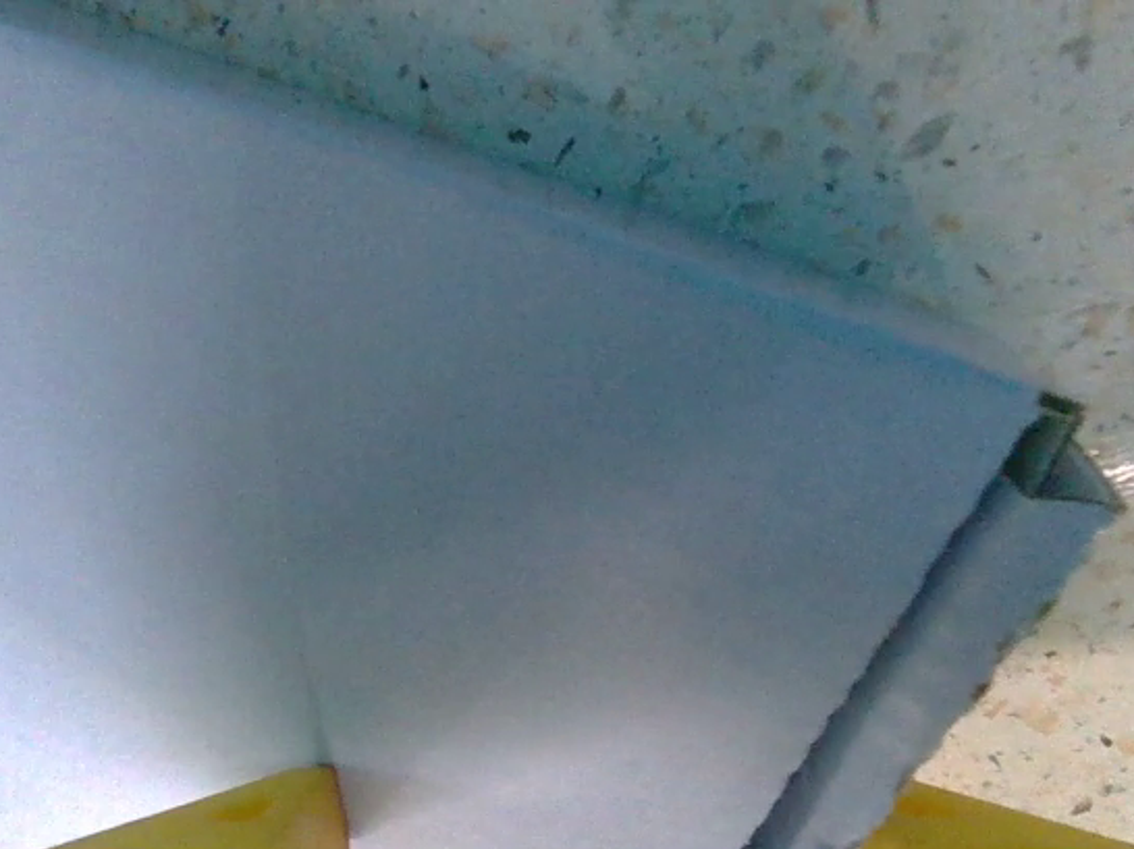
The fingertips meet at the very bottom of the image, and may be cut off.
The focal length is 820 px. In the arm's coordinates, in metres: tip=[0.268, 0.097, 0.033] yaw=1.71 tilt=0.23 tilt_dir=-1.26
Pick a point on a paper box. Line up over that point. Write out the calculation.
Paper box: at (322, 441)
Spot straight below the gripper: (575, 808)
Gap right in the image ≈ -0.021 m
Gap up in the image ≈ 0.046 m
Image right, in the arm's axes = (cos(yaw), sin(yaw)) = (cos(1.71), sin(1.71)) = (-0.139, 0.990)
Image up, in the arm's axes = (-sin(yaw), cos(yaw)) = (-0.990, -0.139)
Move = gap right × image right + gap up × image up = -0.021 × (-0.139, 0.990) + 0.046 × (-0.990, -0.139) = (-0.043, -0.027) m
Target = tip + move = (0.268, 0.097) + (-0.043, -0.027) = (0.225, 0.070) m
Distance to move = √((-0.043)² + (-0.027)²) = 0.051 m
Already lined up (within 0.02 m)? 0.051 ≥ 0.02, so no
